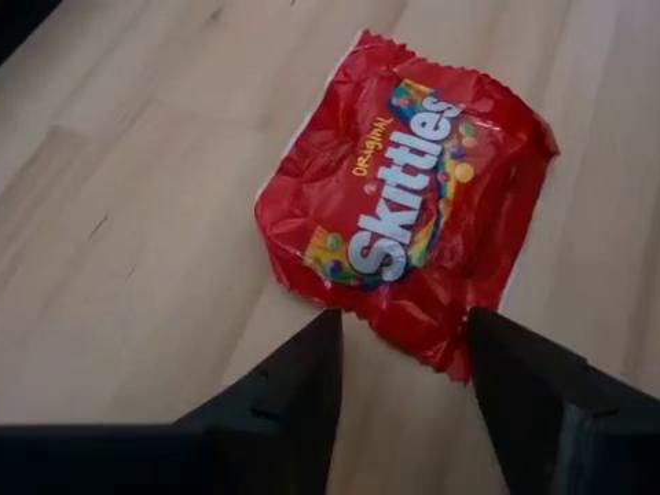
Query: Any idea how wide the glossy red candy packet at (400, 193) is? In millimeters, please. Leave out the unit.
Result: 68
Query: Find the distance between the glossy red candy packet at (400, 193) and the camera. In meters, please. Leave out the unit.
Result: 0.109
